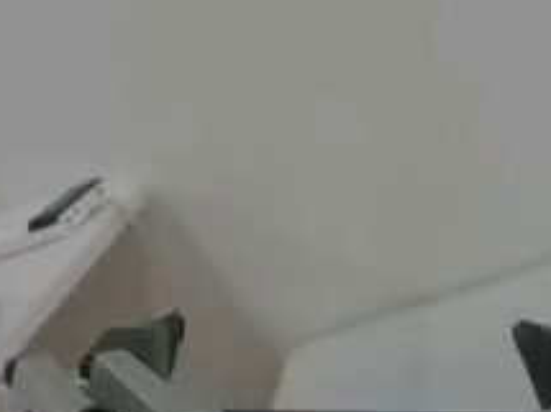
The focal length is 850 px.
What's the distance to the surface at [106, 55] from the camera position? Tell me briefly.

The distance between the lens and the surface at [106, 55] is 76.2 centimeters.

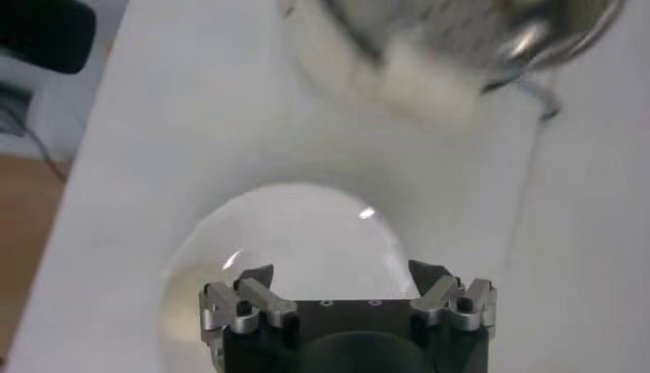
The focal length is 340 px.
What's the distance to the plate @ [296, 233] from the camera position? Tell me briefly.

The distance between the lens and the plate @ [296, 233] is 42.0 centimeters.

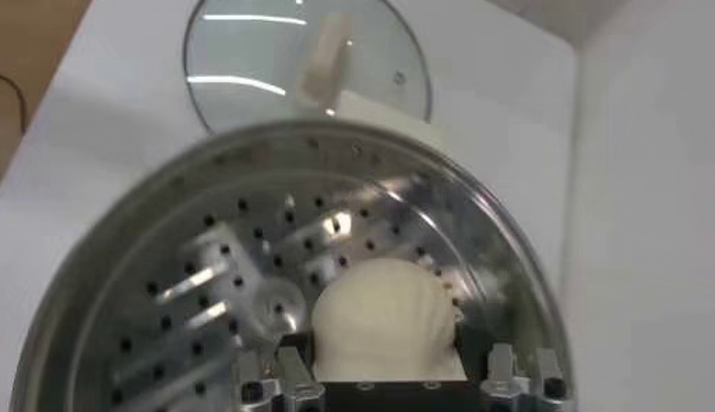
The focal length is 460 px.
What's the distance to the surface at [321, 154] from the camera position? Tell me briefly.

The distance between the lens and the surface at [321, 154] is 30.5 centimeters.

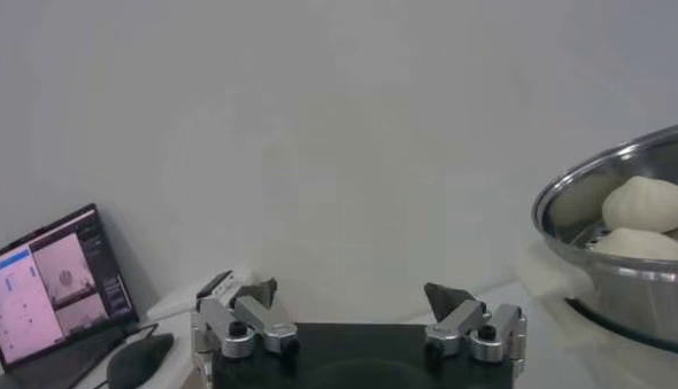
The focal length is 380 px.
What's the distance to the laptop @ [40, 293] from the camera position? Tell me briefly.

The distance between the lens and the laptop @ [40, 293] is 76.9 centimeters.

